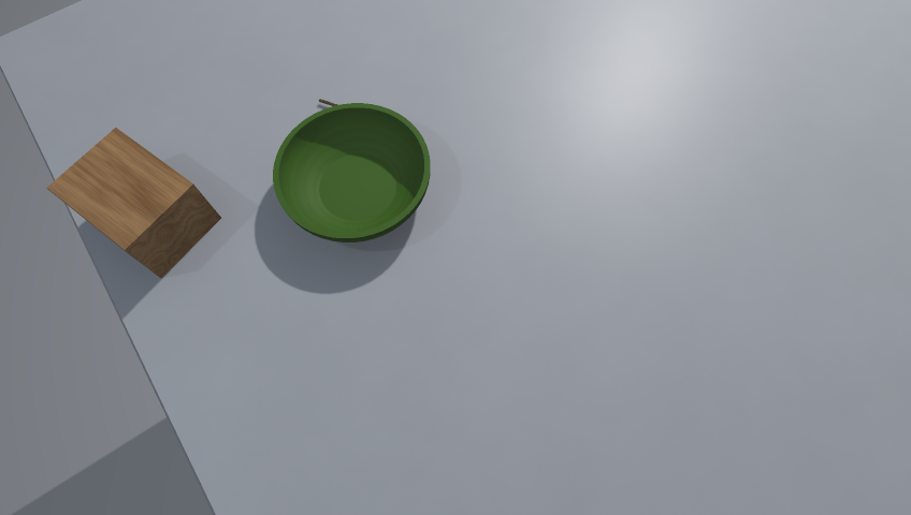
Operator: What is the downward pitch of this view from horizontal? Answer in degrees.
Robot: 67 degrees.
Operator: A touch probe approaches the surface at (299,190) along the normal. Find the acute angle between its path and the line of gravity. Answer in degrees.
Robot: 37 degrees.
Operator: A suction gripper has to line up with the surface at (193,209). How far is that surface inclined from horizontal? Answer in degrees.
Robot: 90 degrees.
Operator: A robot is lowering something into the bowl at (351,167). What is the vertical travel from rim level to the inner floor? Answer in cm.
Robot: 2.9 cm.
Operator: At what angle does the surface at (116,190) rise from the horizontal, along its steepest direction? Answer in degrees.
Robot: 0 degrees.
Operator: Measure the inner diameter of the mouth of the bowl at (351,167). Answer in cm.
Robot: 11.3 cm.
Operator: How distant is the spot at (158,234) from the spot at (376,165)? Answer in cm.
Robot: 17.4 cm.
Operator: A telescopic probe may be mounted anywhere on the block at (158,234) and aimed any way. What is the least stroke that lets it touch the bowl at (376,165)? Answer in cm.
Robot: 5.2 cm.
